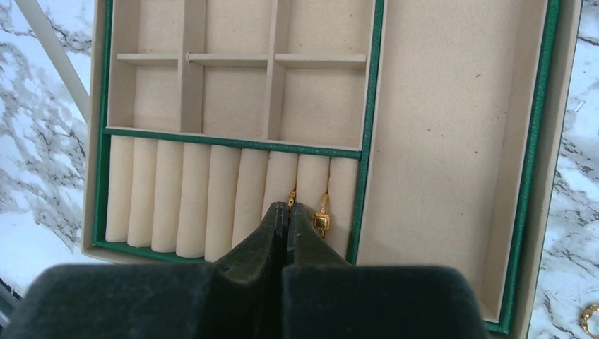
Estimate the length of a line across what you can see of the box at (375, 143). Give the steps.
Actual size ≈ 22.4 cm
Endpoints: (92, 99), (554, 171)
Apparent size = √((554 - 92)² + (171 - 99)²) = 468 px
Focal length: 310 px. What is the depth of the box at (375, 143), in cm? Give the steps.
Distance from the camera = focal length × actual size / apparent size = 310 × 22.4 / 468 = 14.8 cm
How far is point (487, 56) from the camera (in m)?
0.137
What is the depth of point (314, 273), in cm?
3.3
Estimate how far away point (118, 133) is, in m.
0.170
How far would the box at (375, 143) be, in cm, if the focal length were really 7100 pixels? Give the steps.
Distance from the camera = focal length × actual size / apparent size = 7100 × 22.4 / 468 = 339.8 cm
